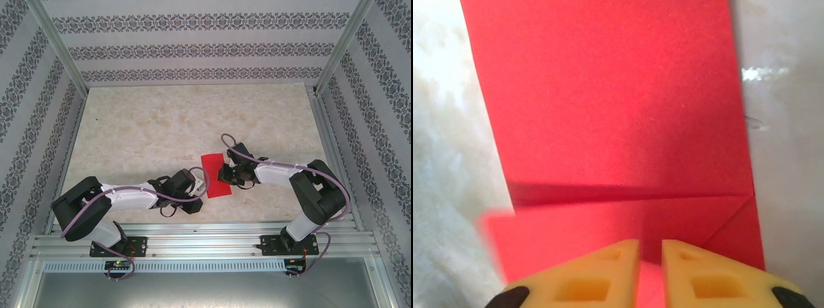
My fingers reach the paper at x=602, y=78 once I move 14 millimetres left, 48 millimetres up and 20 millimetres forward.
